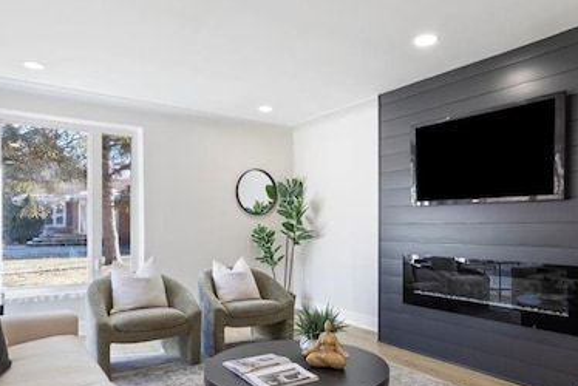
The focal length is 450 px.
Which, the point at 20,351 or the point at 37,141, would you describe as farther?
the point at 37,141

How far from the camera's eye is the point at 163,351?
3920 mm

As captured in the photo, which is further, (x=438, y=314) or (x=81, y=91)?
(x=81, y=91)

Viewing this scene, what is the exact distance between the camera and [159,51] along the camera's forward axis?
11.4 ft

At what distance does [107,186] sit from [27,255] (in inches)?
41.4

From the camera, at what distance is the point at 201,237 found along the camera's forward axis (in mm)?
5395

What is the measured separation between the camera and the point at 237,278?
4.14 metres

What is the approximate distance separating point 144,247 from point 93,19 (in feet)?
8.82

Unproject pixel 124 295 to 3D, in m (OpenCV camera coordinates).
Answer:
(-1.35, 0.85, 3.65)

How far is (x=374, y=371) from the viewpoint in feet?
7.54

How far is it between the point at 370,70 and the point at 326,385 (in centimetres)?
268

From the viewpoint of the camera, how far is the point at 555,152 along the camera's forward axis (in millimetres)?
3043

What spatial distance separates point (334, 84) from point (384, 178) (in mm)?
1015

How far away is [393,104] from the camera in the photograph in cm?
437

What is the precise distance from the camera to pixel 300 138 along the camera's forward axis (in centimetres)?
605

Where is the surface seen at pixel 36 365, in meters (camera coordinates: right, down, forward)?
(-1.24, 0.85, 2.16)

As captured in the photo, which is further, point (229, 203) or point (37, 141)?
point (229, 203)

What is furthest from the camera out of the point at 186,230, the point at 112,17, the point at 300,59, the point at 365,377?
the point at 186,230

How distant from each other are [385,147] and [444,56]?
109 cm

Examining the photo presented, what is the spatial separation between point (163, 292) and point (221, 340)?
0.65 metres

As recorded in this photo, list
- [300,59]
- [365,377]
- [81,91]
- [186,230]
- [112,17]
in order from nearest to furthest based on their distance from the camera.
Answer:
[365,377], [112,17], [300,59], [81,91], [186,230]

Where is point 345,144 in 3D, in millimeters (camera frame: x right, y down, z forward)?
(659, -550, 5285)

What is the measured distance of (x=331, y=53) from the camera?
3512 mm
